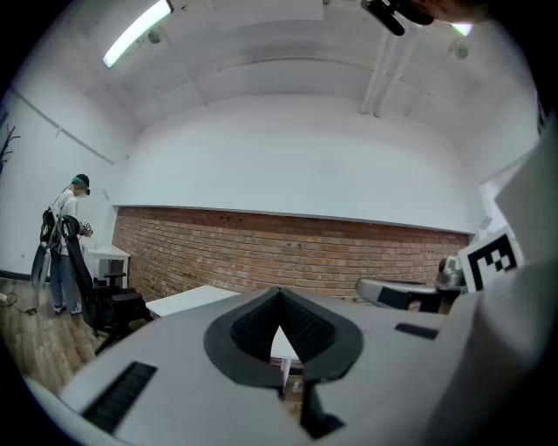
From the camera, how far is the surface at x=339, y=113? Tell me briefly. Estimated at 118 cm.
From the camera, how far is the table located at x=188, y=301? Tell me briefly. Estimated at 66 cm.
From the camera, how far is the surface at x=212, y=218? Tell me briefly. Estimated at 118 cm.
From the camera, how far is the surface at x=192, y=251? Tell me briefly. Estimated at 112 cm.
From the camera, how far is the surface at x=374, y=207? Tell me briefly. Estimated at 92 cm.
From the camera, how far is the surface at x=277, y=167? Tell me briefly. Estimated at 106 cm.
